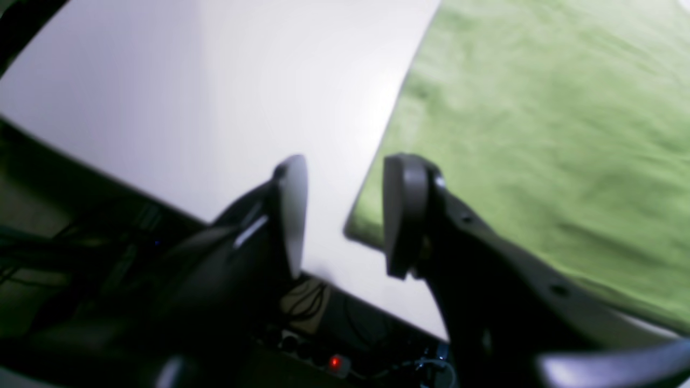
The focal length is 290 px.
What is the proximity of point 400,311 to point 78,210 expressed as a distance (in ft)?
3.43

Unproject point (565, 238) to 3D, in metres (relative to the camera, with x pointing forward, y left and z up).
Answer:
(0.158, -0.117, -0.023)

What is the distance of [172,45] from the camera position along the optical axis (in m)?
0.19

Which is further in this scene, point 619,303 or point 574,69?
point 574,69

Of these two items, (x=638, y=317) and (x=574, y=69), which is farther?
(x=574, y=69)

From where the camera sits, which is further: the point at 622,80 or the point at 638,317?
the point at 622,80

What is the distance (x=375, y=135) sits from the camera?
0.593 feet

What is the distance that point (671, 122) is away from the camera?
0.637 feet

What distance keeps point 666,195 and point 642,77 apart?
94 millimetres

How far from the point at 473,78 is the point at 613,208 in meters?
0.11

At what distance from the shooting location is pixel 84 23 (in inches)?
7.46

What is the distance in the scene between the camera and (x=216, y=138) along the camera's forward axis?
171 mm

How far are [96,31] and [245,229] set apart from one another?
0.693 ft

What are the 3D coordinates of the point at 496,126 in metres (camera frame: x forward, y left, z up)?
(0.178, -0.089, 0.043)

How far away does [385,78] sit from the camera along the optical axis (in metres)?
0.20

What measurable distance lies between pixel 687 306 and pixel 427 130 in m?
0.17

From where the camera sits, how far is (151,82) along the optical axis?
0.18 metres

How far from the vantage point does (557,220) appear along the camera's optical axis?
16.1 cm

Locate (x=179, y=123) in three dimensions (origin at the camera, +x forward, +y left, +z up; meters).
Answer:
(0.172, 0.101, 0.044)

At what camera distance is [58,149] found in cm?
16.0

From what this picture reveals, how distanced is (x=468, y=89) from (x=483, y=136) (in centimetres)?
3.4
